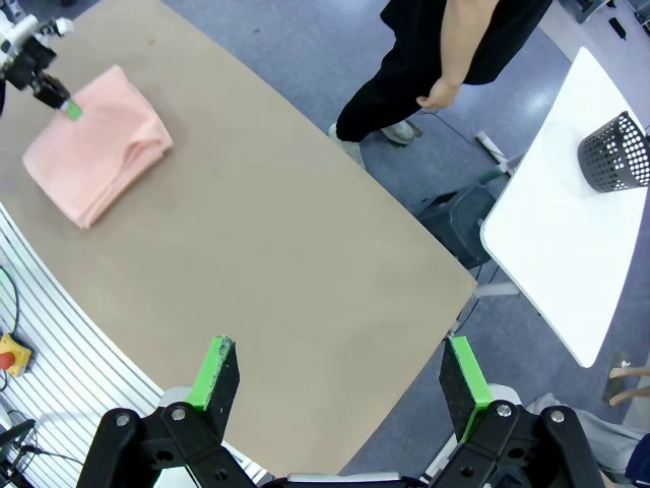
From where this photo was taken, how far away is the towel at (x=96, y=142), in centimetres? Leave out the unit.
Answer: 55.1
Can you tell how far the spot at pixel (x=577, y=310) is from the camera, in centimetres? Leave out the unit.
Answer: 89.3
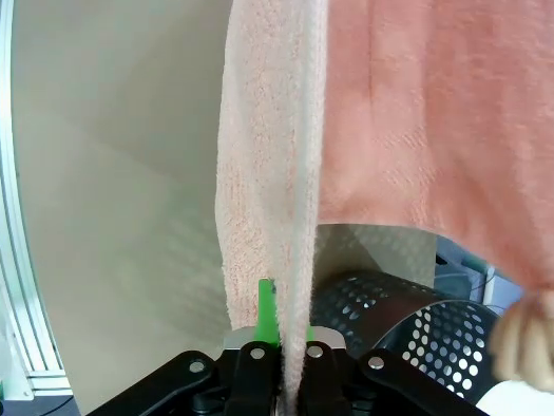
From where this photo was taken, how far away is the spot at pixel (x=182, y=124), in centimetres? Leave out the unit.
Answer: 44.8
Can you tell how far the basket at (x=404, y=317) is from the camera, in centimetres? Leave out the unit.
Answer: 36.2
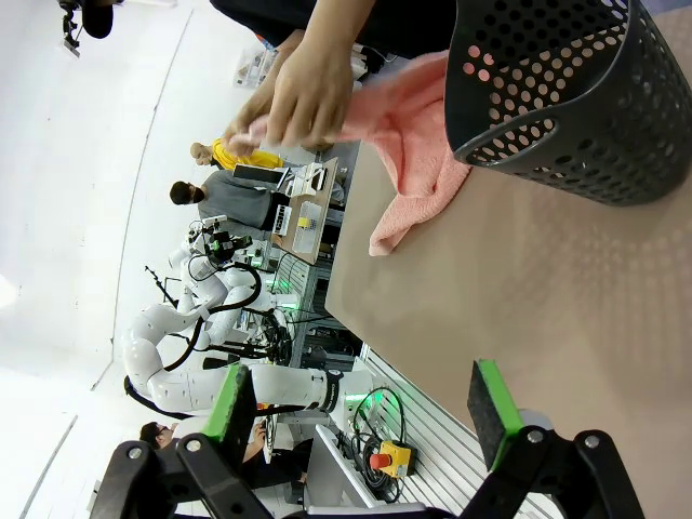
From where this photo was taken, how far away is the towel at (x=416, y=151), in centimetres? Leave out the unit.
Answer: 73.4
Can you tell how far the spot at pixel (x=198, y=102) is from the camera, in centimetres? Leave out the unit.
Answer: 374.0
